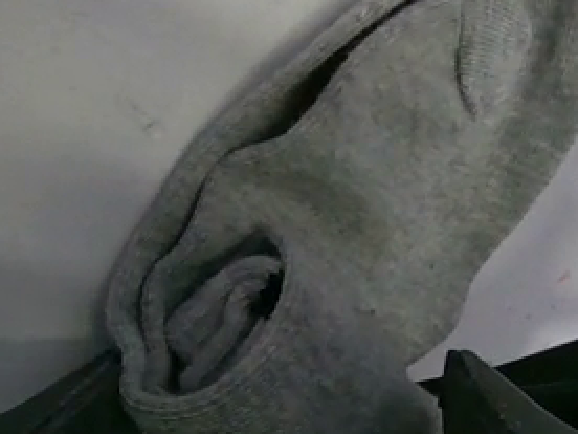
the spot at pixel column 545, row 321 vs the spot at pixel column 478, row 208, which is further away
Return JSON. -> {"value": "spot at pixel column 545, row 321"}
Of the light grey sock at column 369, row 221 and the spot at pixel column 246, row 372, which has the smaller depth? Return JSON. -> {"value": "spot at pixel column 246, row 372"}
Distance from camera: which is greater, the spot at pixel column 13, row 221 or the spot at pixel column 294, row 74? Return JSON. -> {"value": "spot at pixel column 294, row 74"}
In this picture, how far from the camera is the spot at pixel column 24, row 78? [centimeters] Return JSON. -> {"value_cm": 12.1}
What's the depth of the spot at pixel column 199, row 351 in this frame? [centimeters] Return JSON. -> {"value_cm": 14.2}
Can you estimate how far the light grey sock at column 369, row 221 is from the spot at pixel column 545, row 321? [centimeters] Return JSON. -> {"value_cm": 11.8}
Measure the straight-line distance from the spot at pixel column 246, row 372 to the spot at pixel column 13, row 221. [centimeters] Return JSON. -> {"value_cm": 4.3}
